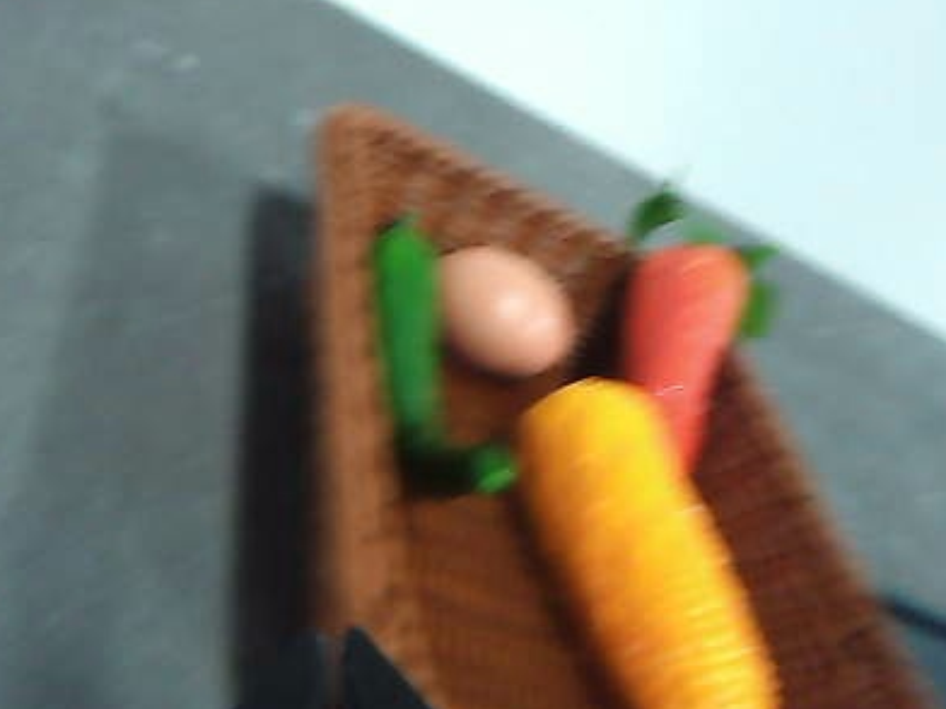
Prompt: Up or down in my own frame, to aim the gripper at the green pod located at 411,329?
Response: down

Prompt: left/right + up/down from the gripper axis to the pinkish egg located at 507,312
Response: 6.3cm right and 4.1cm down

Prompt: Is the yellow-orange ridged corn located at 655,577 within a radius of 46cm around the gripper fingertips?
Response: yes

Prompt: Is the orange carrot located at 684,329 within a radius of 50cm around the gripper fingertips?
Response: yes

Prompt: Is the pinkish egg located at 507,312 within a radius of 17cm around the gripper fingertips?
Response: no

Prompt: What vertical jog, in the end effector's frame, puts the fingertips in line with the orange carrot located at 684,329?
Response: 5.1cm down

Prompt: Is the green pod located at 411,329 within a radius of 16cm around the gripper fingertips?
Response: no

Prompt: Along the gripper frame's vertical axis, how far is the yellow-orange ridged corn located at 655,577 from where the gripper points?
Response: 8.8cm down

